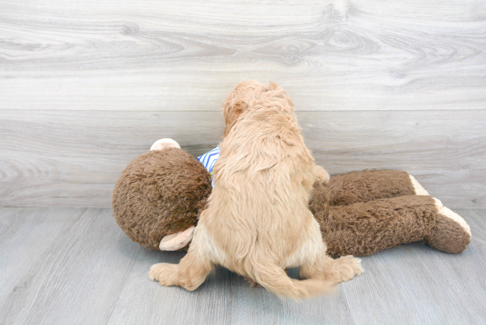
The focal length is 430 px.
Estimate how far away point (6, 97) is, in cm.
82.6
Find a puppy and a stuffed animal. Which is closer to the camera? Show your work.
Puppy: at (260, 205), depth: about 60.5 cm
Stuffed animal: at (334, 206), depth: about 78.7 cm
Comparison: 60.5 < 78.7
Answer: puppy
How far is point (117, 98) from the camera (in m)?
0.819
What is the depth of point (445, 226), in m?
0.740
